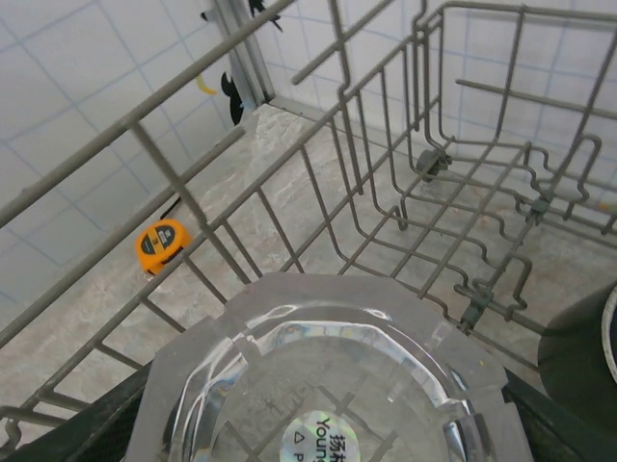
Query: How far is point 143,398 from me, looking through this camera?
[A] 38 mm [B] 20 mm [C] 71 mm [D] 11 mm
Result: C
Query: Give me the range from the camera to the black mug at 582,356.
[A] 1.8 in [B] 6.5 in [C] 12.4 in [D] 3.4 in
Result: B
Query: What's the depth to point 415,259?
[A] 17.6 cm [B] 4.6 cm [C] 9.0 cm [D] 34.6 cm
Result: D
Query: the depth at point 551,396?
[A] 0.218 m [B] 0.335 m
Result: A
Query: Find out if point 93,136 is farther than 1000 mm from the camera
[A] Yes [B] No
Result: B
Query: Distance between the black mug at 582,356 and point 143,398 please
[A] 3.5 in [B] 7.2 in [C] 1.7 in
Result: B
